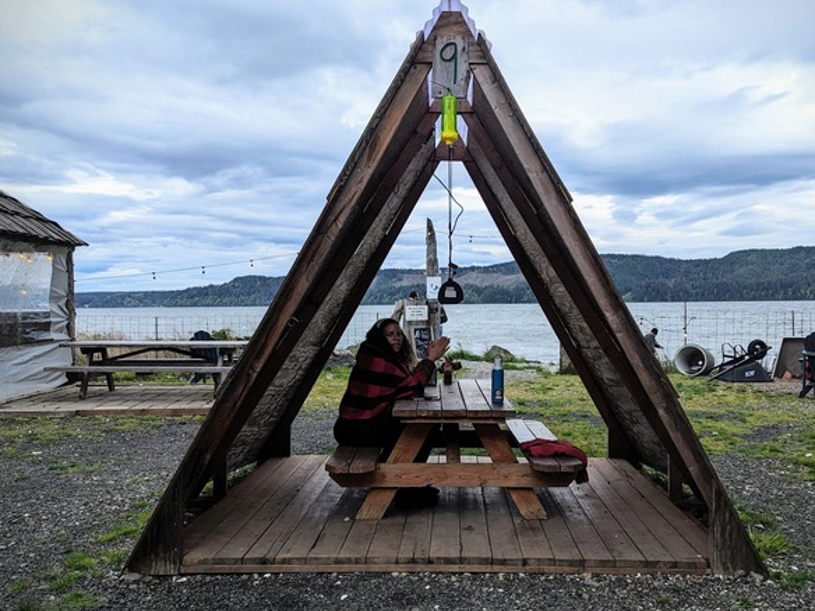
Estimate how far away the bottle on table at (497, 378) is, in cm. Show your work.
Opposite edges: (497, 357), (497, 405)
True size ≈ 34.0 cm
Size in pixels = 405 - 357 = 48 px
Focal length ≈ 680 px
Distance = focal length · true size / size in pixels = 680 · 34.0 / 48 = 481.7 cm
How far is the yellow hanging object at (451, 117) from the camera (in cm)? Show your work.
Opposite edges: (447, 94), (451, 147)
True size ≈ 27.6 cm
Size in pixels = √((451 - 447)² + (147 - 94)²) = 53 px
Distance = focal length · true size / size in pixels = 680 · 27.6 / 53 = 354.1 cm
